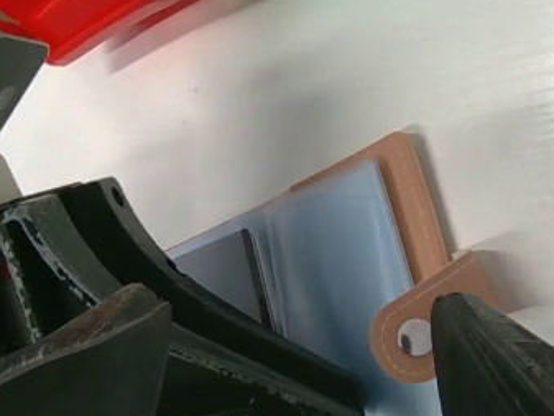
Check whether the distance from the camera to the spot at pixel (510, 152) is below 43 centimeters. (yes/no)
Yes
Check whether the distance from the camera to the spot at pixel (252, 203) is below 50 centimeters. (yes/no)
Yes
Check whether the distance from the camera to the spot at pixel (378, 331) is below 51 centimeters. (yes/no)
Yes
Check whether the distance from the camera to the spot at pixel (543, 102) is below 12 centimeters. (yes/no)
No
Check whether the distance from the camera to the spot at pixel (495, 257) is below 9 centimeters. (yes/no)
No
